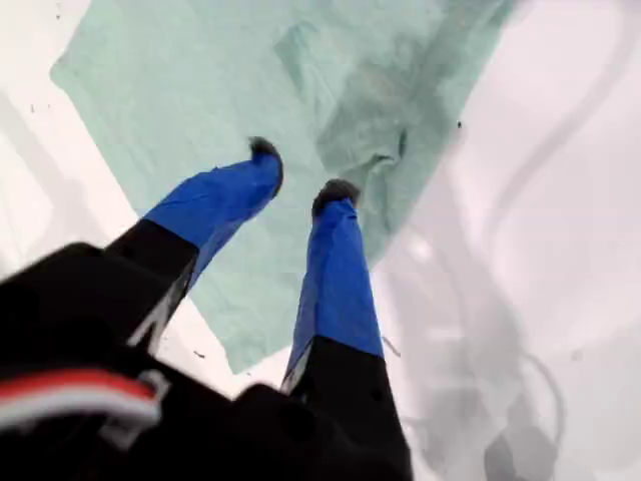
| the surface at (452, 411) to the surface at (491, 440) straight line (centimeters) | 3 |
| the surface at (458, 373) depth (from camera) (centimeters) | 30 |
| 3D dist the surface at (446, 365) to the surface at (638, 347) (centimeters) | 10 |
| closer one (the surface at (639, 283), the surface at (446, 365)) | surface at (639, 283) |
